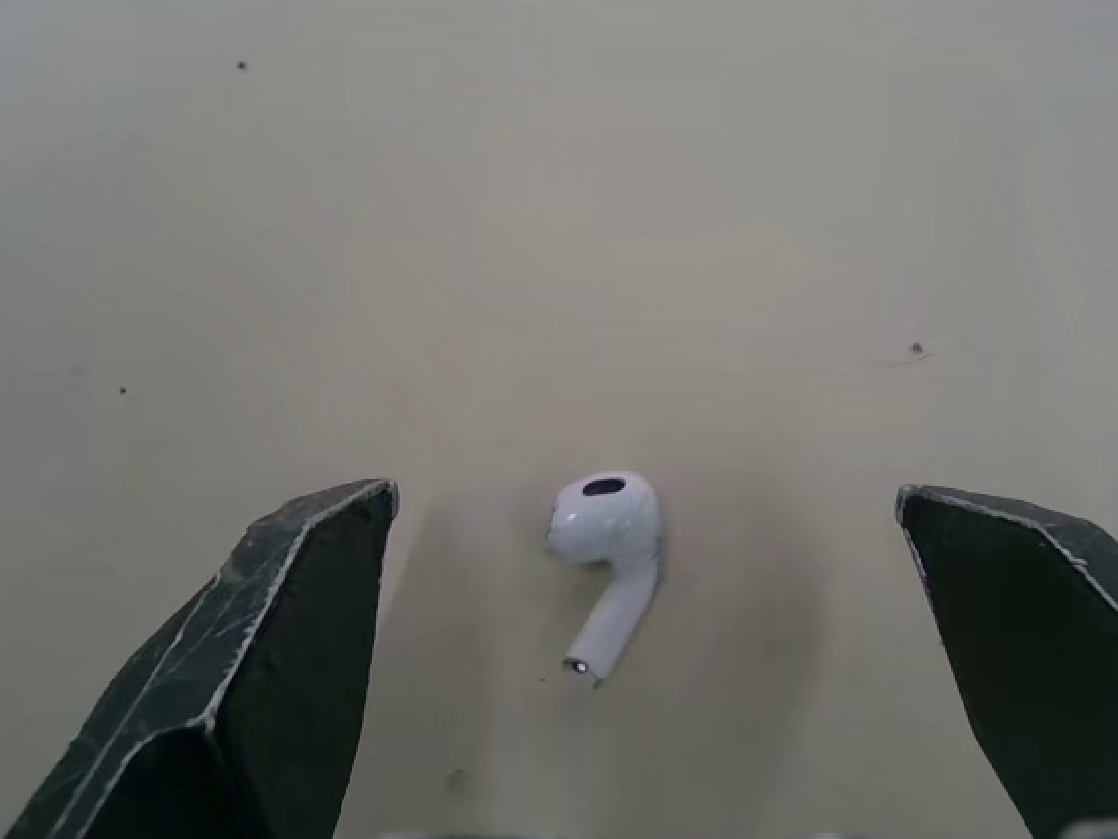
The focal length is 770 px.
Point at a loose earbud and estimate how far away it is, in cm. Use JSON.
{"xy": [603, 544], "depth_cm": 11.2}
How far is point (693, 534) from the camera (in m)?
0.115
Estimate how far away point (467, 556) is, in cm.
11.2
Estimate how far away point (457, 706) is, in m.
0.100
